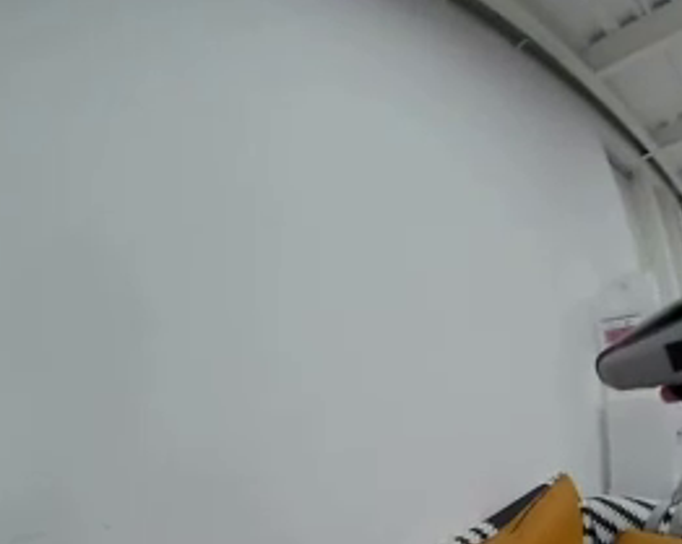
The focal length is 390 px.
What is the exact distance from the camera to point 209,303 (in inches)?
26.08

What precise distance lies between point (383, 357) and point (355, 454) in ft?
0.73

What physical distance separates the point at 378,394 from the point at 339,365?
119 mm

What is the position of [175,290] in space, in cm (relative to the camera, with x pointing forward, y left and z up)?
(63.1, 27.6, -2.2)

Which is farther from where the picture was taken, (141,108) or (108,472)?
(141,108)

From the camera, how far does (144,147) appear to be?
687 mm

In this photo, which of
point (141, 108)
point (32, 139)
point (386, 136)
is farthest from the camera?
point (386, 136)

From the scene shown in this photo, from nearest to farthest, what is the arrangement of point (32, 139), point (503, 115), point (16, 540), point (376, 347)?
point (16, 540) < point (32, 139) < point (376, 347) < point (503, 115)

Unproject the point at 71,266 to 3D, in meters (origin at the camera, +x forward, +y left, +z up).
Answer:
(0.534, 0.416, 0.029)

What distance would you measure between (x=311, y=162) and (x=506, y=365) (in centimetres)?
78.5

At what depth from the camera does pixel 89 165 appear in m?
0.61

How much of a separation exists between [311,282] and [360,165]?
0.37 meters

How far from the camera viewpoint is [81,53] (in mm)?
672

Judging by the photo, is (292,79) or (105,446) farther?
(292,79)

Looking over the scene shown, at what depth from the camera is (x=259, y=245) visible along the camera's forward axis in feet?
2.51

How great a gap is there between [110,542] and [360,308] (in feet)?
2.20

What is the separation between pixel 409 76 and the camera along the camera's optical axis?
1333mm

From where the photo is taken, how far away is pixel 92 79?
667mm

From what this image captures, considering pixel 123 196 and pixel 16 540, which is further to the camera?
pixel 123 196

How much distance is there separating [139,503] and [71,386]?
0.22 meters

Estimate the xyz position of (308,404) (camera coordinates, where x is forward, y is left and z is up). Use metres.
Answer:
(0.720, 0.056, -0.249)

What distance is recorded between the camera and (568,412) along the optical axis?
133.9cm

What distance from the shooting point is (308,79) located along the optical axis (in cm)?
102.6
